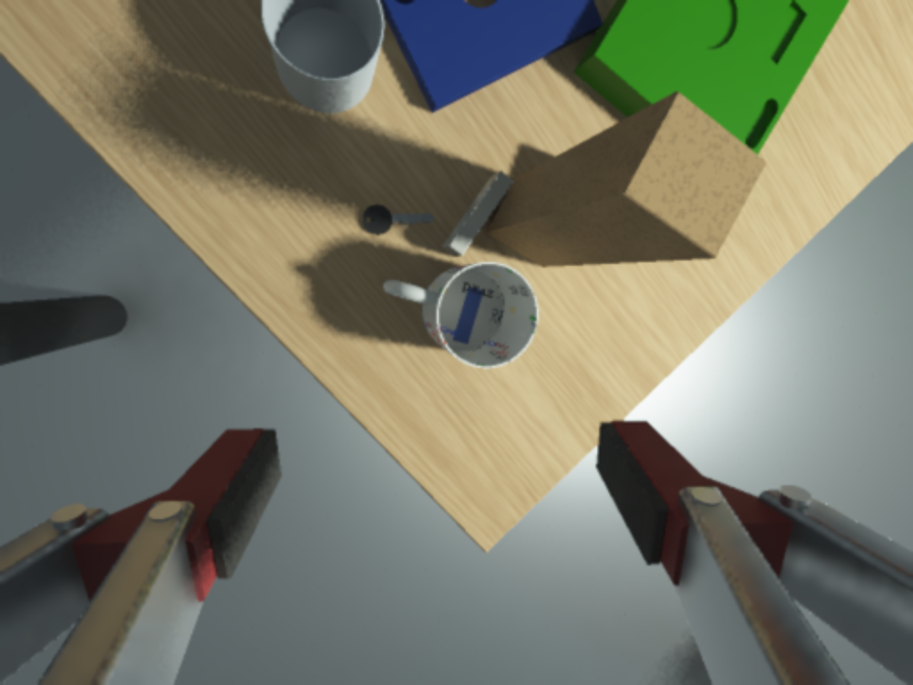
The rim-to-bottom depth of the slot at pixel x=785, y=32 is 0.2 inches.
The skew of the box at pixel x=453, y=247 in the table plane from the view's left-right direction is 54 deg.
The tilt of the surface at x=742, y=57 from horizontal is 0 deg.
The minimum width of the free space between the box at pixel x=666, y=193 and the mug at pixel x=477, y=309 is 1.0 inches.
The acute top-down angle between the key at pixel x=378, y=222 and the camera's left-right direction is 7 deg.
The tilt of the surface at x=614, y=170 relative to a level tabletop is 90 deg.
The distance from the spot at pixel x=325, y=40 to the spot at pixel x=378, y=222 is 5.0 inches.
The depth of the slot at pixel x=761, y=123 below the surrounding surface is 0.3 inches.
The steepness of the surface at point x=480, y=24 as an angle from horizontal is 0 deg.
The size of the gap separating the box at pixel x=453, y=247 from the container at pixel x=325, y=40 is 4.3 inches.
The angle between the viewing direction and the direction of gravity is 15 deg.
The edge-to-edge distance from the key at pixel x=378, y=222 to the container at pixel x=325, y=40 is 2.7 inches.
